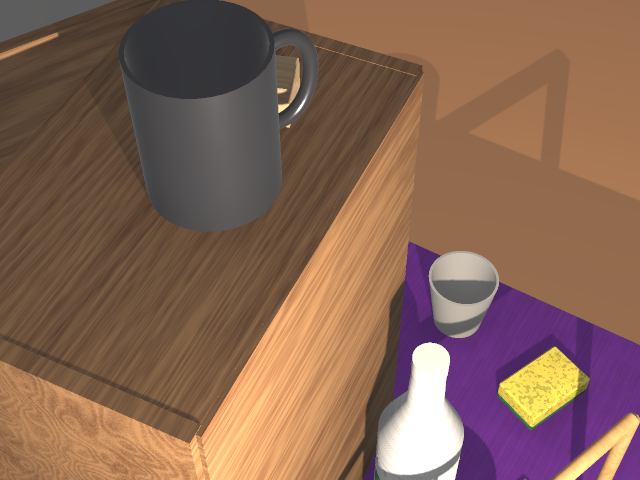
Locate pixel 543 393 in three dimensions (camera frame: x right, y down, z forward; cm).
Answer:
(24.5, 16.8, 107.3)

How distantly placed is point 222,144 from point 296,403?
210mm

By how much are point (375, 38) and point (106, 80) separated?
5.991ft

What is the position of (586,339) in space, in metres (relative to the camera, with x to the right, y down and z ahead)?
(0.313, 0.117, 1.150)

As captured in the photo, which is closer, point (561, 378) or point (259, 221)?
point (259, 221)

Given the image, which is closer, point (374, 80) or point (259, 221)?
point (259, 221)

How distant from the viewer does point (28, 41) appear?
0.727m

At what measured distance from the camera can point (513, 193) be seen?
6.943 feet

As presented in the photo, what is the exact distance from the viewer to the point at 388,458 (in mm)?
858

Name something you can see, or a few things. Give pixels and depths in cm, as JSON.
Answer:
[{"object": "mug", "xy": [215, 134], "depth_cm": 54.5}, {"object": "sponge", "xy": [542, 387], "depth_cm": 107.8}]

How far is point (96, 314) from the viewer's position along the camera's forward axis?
567 mm

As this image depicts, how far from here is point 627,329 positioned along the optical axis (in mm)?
1886

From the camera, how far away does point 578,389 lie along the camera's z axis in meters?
1.082

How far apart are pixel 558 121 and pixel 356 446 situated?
149.4 cm

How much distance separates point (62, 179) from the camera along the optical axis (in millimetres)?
636

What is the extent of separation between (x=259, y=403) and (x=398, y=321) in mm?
351

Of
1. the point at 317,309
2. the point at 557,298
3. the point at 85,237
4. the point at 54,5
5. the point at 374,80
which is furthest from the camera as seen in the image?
the point at 54,5

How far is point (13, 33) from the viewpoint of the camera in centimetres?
213.2
